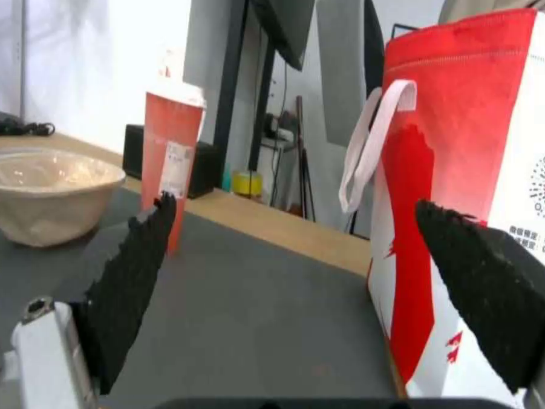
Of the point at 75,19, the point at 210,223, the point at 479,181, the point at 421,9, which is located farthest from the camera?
the point at 421,9

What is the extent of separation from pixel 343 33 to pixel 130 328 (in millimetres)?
1677

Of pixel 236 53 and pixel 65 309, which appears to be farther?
pixel 236 53

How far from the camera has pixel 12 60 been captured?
0.901 metres

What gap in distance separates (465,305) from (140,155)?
0.714 meters

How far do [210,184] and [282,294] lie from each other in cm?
40.0

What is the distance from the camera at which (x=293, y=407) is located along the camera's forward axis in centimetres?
4.8

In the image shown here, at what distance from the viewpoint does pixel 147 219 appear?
0.340 feet

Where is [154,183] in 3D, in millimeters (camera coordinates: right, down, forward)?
(-164, -22, 409)

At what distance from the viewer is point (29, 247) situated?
1.182 ft

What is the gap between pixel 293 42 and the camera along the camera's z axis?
1215mm

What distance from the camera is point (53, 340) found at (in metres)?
0.065

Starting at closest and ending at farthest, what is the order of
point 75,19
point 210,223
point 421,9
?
point 210,223 → point 75,19 → point 421,9

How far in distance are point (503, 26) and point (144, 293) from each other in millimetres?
263

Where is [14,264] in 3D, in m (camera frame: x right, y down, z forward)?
(-0.291, 0.051, 0.330)

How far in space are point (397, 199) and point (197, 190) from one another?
51.4 centimetres

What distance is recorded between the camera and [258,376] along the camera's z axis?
30.5 cm

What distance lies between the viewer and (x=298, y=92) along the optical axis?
101.44 inches

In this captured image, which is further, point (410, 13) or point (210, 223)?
point (410, 13)

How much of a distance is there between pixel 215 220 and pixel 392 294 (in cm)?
39.4

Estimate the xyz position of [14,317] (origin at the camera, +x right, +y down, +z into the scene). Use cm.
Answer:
(-24.2, 8.0, 27.5)

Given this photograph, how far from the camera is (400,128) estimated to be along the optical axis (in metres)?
0.291

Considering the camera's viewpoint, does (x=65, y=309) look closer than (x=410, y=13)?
Yes
